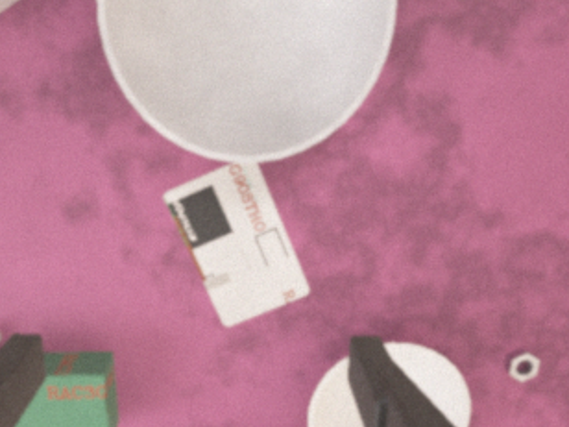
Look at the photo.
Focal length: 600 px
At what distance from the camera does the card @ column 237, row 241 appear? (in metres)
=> That's 0.336 m.
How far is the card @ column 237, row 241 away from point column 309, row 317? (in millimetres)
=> I get 63 mm.
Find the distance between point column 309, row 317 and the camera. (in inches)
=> 13.8 in or so.
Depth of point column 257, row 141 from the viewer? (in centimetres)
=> Approximately 29.8 cm.
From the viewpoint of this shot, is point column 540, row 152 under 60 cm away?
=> yes
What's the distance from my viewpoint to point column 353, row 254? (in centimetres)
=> It's about 34.5 cm away.
